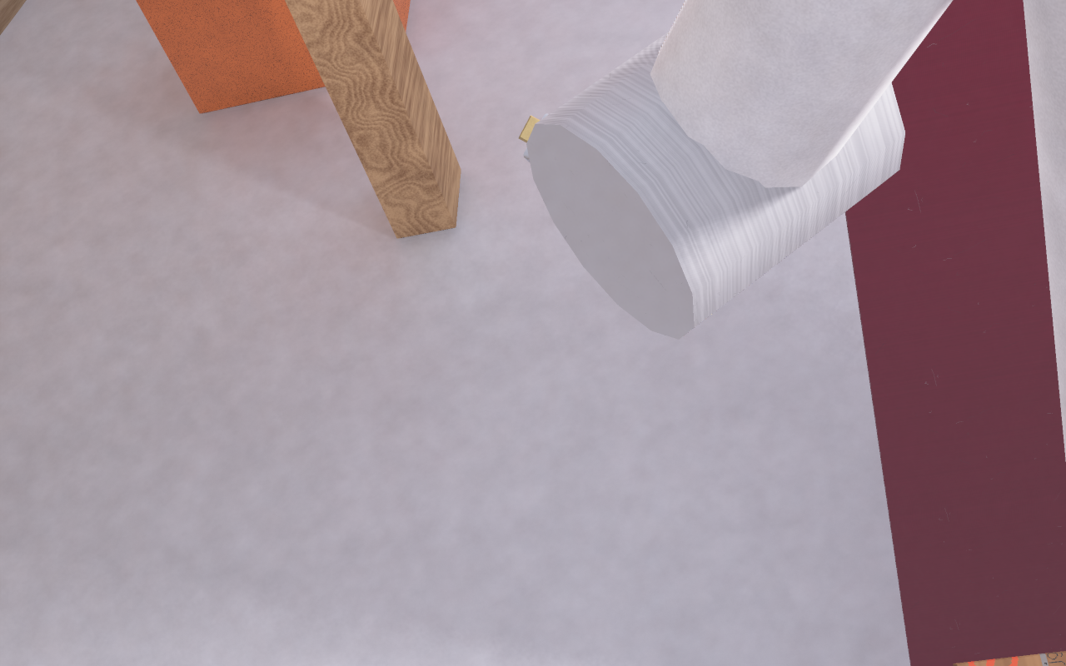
Prompt: what depth is the surface at [584, 119] at
Response: 0.4 meters

Prompt: Which sits in front relative to the camera, the surface at [640, 467] or the surface at [712, 254]?
Response: The surface at [712, 254]

Prompt: Which would the camera see as farther away: the surface at [742, 241] or the surface at [4, 582]?
Response: The surface at [4, 582]

Prompt: From the camera's point of view, which is nearer: the surface at [523, 579] or the surface at [47, 170]?
Response: The surface at [523, 579]

Prompt: Please give distance of the surface at [4, 582] from the surface at [584, 119].
Response: 1.8 meters

Prompt: Can you estimate how far the surface at [742, 241] is from the surface at [47, 170]?
Response: 2.5 meters

Prompt: The surface at [640, 467] to the surface at [523, 579], how far?
Response: 0.2 meters

